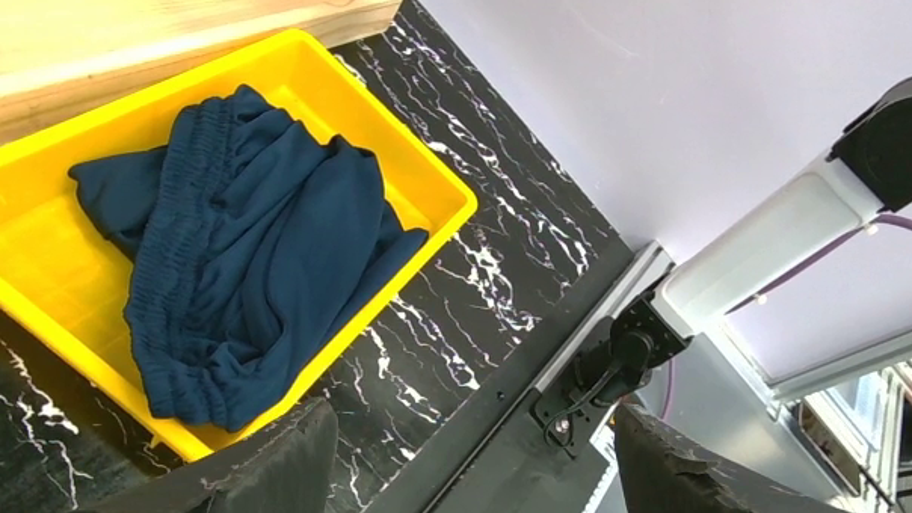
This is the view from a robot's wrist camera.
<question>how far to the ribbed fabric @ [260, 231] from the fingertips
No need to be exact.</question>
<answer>Estimated at 0.35 m.</answer>
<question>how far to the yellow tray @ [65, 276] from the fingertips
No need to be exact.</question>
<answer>Estimated at 0.40 m.</answer>
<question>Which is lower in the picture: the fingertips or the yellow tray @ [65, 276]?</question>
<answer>In the picture, the fingertips appear lower than the yellow tray @ [65, 276].</answer>
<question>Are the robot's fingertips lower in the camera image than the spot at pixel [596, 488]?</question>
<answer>No.</answer>
